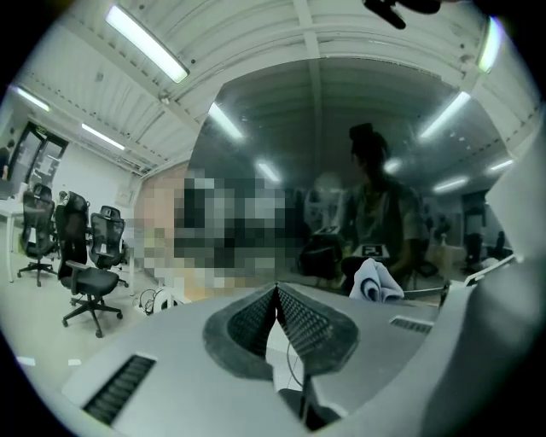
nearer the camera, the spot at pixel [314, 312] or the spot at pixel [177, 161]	the spot at pixel [314, 312]
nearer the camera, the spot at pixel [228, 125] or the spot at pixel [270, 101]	the spot at pixel [270, 101]
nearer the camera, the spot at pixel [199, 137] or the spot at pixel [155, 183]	the spot at pixel [199, 137]
